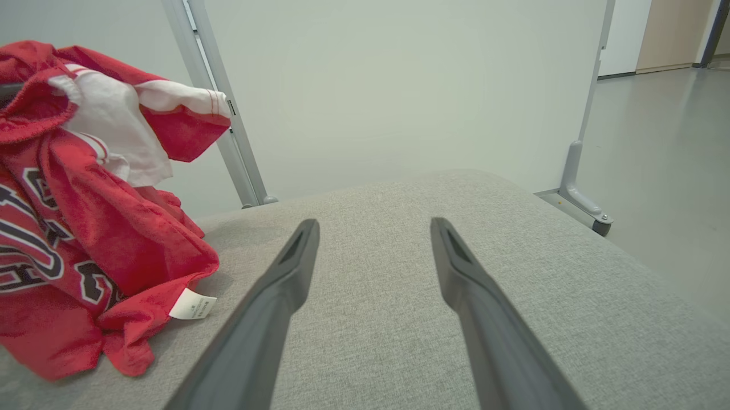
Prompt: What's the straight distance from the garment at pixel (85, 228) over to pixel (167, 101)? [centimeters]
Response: 12.8 cm

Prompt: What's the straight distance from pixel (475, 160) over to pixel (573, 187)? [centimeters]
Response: 37.5 cm

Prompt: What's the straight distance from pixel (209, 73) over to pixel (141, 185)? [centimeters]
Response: 49.0 cm

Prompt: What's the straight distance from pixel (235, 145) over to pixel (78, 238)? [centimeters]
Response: 52.8 cm

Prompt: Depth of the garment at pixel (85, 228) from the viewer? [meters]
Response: 0.216 m

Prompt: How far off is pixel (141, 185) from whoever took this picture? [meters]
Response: 0.249 m

